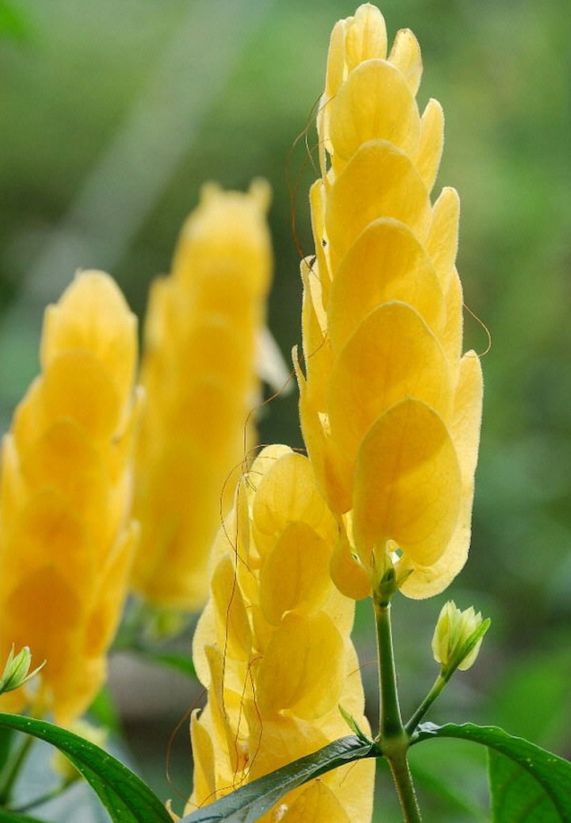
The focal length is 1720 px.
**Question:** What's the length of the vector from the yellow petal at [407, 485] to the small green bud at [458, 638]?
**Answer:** 0.035 m

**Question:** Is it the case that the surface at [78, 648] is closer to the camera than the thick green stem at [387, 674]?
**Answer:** No

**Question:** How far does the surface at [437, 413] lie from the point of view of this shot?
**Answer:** 0.258 m

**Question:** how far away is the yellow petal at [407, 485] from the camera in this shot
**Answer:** 0.263 m

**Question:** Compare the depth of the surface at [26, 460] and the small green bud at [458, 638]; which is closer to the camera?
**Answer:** The small green bud at [458, 638]

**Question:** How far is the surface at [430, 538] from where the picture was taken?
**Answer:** 0.266 m

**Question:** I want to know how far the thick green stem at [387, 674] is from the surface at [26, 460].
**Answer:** 0.150 m

